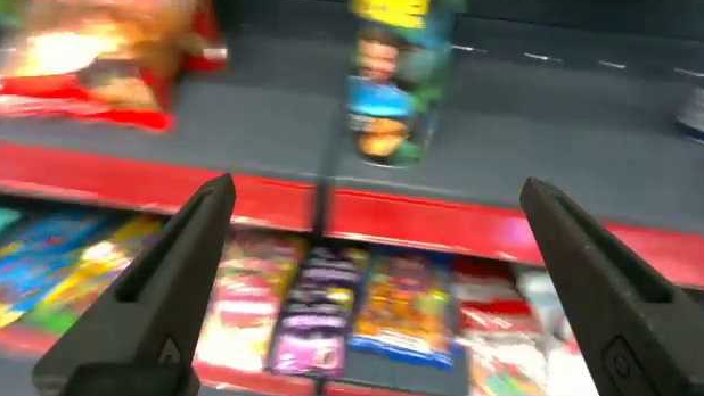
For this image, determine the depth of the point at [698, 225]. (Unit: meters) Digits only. 0.285
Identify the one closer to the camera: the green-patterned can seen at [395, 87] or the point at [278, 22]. green-patterned can seen at [395, 87]
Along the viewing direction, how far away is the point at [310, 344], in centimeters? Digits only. 60.4
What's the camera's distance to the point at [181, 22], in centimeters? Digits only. 39.5
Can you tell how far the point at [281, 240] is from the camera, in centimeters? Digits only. 74.9
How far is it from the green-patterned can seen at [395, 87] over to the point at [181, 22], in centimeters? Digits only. 26.7
